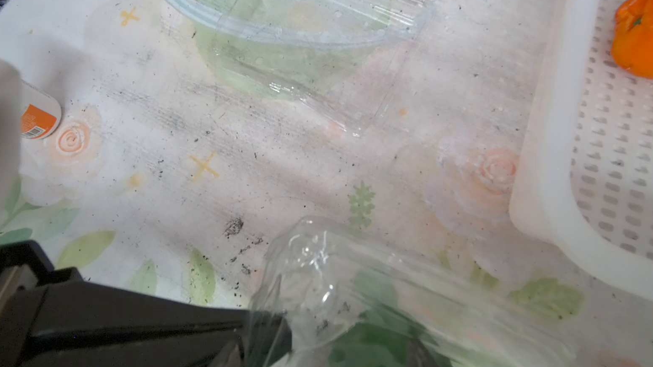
Pointing the TCP at the container at pixel (318,12) means moving it in the image up.
The lateral correction needed for the white basket at pixel (627,198) is to the right.
